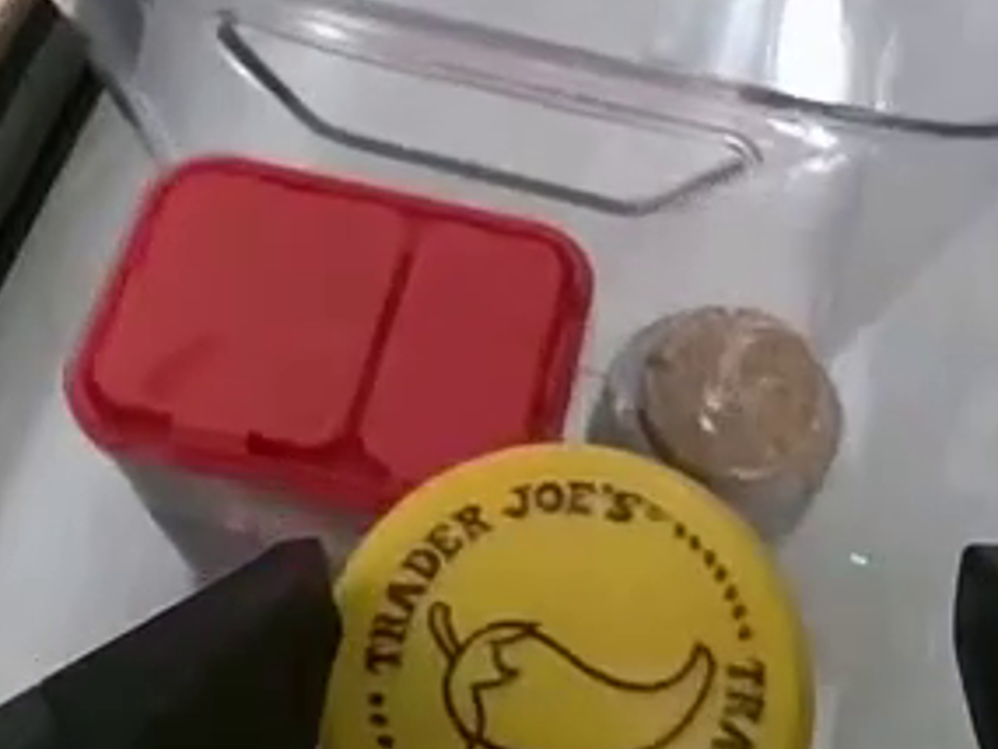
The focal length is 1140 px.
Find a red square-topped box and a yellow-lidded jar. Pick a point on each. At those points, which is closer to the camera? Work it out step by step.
Red square-topped box: pixel (327, 344), depth: about 14.8 cm
Yellow-lidded jar: pixel (569, 705), depth: about 10.6 cm
Comparison: 10.6 < 14.8
Closer: yellow-lidded jar
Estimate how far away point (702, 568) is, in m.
0.11
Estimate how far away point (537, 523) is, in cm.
11.6
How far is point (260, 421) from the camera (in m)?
0.14
